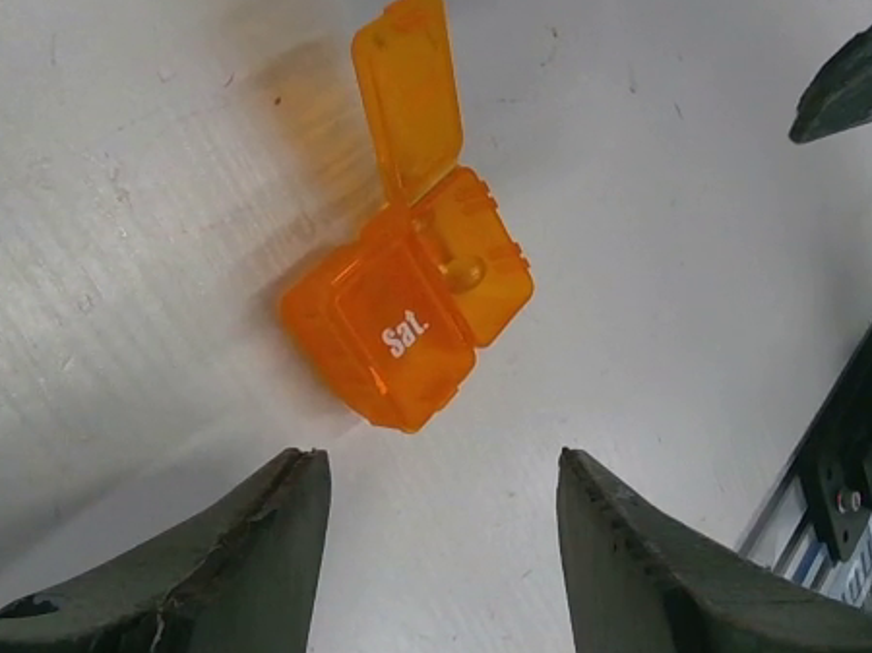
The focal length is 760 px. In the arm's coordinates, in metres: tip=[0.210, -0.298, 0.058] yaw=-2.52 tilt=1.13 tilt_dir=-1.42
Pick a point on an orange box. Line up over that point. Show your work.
Orange box: pixel (409, 318)
Where the gripper would land: (320, 457)
Gap right in the image ≈ 0.008 m
Gap up in the image ≈ 0.031 m
Image right, in the arm's axes = (cos(yaw), sin(yaw)) = (cos(-2.52), sin(-2.52)) = (-0.813, -0.582)
Image up, in the arm's axes = (-sin(yaw), cos(yaw)) = (0.582, -0.813)
Move = gap right * image right + gap up * image up = 0.008 * (-0.813, -0.582) + 0.031 * (0.582, -0.813) = (0.012, -0.030) m
New position = tip + move = (0.210, -0.298) + (0.012, -0.030) = (0.222, -0.328) m
Distance to move = sqrt(0.012^2 + (-0.030)^2) = 0.032 m
Lined up before moving (within 0.02 m)? 0.032 >= 0.02, so no
